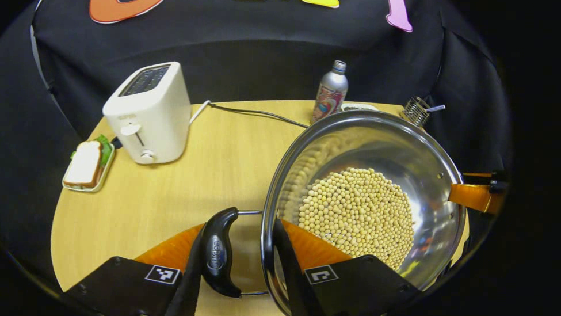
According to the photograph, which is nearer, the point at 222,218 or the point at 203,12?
the point at 222,218

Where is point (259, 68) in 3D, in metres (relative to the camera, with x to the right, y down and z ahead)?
(-0.053, -0.300, 0.481)

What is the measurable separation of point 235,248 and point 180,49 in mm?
537

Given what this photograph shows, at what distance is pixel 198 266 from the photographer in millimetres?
76

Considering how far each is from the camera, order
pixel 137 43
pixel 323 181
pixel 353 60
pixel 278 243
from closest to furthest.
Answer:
pixel 278 243 → pixel 323 181 → pixel 137 43 → pixel 353 60

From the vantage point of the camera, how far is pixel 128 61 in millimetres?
315

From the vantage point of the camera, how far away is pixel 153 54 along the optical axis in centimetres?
33.7

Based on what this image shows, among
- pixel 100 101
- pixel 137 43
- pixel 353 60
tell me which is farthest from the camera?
pixel 353 60

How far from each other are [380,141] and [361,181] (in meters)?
0.056

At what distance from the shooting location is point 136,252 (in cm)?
18.3

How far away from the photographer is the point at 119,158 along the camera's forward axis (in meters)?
0.287

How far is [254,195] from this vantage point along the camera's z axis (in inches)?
11.95

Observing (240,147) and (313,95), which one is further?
(313,95)

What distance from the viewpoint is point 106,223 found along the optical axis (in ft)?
0.631

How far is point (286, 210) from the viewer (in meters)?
0.163

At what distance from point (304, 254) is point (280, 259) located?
14 millimetres

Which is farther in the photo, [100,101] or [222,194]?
[100,101]

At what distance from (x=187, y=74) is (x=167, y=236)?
0.471m

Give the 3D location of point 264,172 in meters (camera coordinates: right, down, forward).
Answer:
(-0.028, 0.032, 0.338)

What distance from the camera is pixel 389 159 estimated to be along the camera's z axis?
206 mm

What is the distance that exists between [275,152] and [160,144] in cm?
22.3

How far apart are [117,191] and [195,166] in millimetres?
174

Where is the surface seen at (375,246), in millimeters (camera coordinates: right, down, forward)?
(108, 108, 160)
